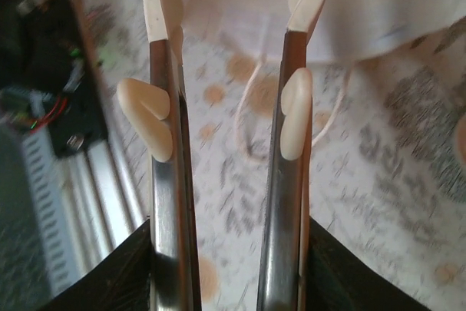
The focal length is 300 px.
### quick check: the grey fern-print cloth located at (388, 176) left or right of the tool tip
Right.

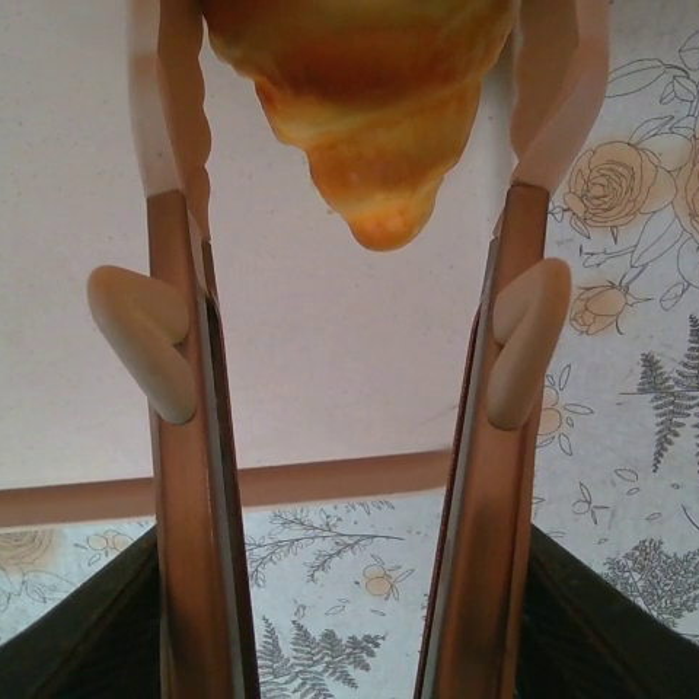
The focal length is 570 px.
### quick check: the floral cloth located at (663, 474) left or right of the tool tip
Right.

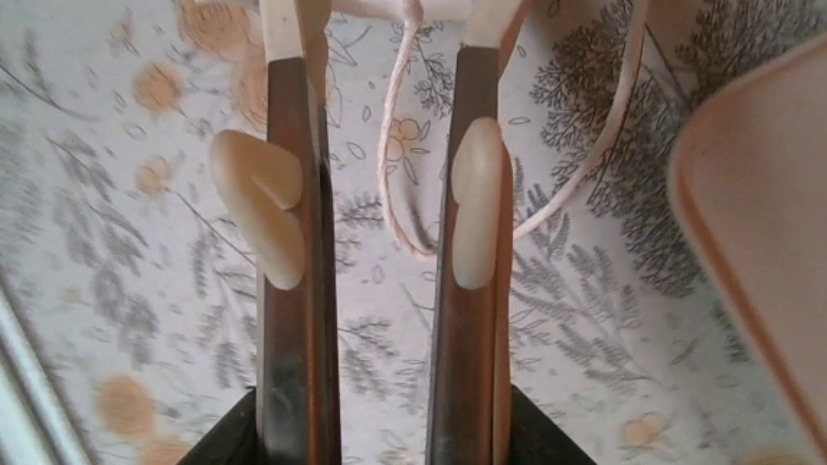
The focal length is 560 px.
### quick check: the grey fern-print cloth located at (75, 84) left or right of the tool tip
Left.

